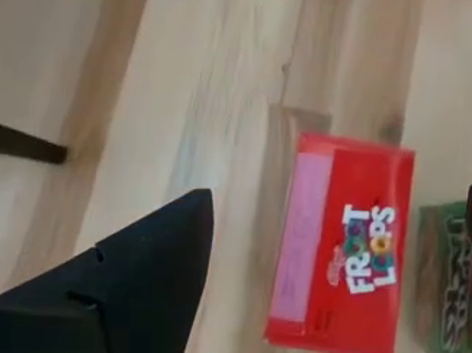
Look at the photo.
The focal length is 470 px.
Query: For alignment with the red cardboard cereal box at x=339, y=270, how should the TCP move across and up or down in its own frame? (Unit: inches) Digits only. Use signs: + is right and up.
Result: (0.1, -1.6)
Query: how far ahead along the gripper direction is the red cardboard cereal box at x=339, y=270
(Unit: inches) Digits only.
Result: 1.3
